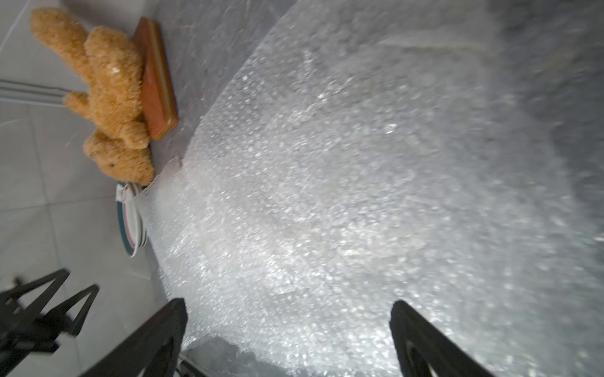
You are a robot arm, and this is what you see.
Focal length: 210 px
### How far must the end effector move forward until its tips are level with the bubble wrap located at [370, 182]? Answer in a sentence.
Along where the gripper points, the separation between its tips and the bubble wrap located at [370, 182] is 10.8 cm.

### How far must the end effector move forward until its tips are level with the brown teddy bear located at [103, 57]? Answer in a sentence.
Along where the gripper points, the separation between its tips and the brown teddy bear located at [103, 57] is 31.5 cm.

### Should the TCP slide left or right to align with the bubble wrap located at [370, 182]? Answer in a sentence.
From the hand's current position, the bubble wrap located at [370, 182] is to the right.

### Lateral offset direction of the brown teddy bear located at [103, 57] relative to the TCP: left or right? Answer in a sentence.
Relative to my fingers, the brown teddy bear located at [103, 57] is on my left.

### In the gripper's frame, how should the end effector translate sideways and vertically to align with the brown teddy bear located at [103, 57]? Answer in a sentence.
The alignment correction needed for the brown teddy bear located at [103, 57] in the gripper's own frame is 29.8 cm to the left and 11.3 cm up.

